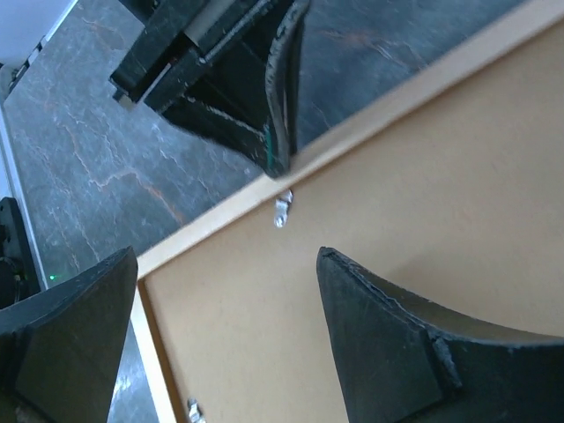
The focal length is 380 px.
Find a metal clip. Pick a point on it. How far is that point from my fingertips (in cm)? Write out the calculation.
Where the fingertips would meet: at (225, 255), depth ≈ 15.0 cm
Metal clip: at (285, 198), depth ≈ 23.0 cm
Ahead = object depth - fingertip depth = 23.0 - 15.0 = 8.0 cm
Right of the fingertips ≈ 3.5 cm
Down from the fingertips ≈ -2.5 cm
Straight-line distance = sqrt(ahead^2 + right^2 + down^2) = sqrt(8.0^2 + 3.5^2 + (-2.5)^2) = 9.1 cm
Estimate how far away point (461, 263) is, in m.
0.18
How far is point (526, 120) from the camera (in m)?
0.18
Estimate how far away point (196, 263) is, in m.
0.26
